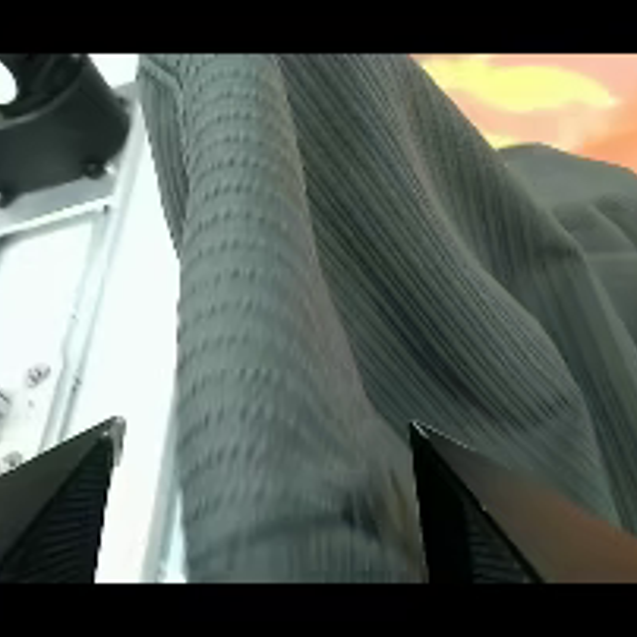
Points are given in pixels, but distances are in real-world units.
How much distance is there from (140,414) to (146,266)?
148 mm

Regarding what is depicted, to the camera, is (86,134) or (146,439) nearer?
(146,439)

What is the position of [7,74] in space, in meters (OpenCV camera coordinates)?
(-0.259, -0.205, 0.599)

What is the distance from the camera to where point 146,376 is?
502 millimetres

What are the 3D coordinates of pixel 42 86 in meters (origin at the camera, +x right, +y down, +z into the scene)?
(-0.242, -0.204, 0.631)

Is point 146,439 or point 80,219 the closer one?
point 146,439

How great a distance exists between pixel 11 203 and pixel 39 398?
0.881 ft

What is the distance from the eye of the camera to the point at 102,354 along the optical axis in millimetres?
533

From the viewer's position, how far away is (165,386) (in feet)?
1.60

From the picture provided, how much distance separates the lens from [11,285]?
624mm

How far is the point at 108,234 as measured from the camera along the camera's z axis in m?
0.62

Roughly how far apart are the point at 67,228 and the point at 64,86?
0.416 feet

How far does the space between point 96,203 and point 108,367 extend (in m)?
0.19

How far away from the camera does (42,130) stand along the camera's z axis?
0.64 metres

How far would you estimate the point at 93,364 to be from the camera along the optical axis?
1.727 feet

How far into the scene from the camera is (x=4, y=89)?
0.60 m

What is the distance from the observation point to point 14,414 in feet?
1.70

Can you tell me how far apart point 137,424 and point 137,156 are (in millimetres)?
315

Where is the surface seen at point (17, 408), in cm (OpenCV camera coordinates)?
(-22.4, 6.7, 52.0)

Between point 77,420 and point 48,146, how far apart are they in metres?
0.28
